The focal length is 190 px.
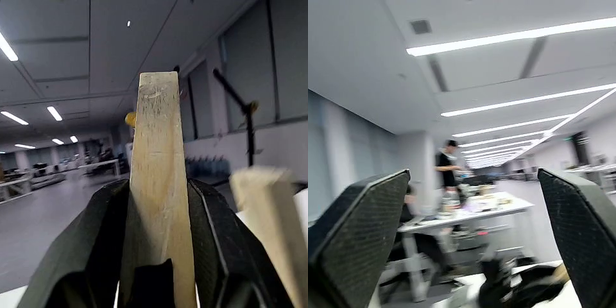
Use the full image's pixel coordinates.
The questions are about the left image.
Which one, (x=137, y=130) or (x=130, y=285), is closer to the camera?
(x=130, y=285)

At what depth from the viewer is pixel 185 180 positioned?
0.285 ft

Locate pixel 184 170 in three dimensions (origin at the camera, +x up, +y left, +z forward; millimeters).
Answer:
(-8, -14, 90)

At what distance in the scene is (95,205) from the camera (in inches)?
2.65

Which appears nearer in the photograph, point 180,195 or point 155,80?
point 180,195

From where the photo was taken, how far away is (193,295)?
2.51 inches

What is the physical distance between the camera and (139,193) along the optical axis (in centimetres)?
8.5

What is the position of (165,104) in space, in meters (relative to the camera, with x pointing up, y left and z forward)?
(0.029, -0.007, 0.115)

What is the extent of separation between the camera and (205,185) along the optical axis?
80mm

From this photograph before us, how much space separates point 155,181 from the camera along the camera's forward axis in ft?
0.286

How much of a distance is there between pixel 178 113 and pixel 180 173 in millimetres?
40

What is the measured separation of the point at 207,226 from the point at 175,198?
0.94 inches

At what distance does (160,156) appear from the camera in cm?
9.5

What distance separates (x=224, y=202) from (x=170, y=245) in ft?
0.088

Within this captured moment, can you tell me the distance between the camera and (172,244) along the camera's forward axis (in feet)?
0.241

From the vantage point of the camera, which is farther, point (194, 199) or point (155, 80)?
point (155, 80)
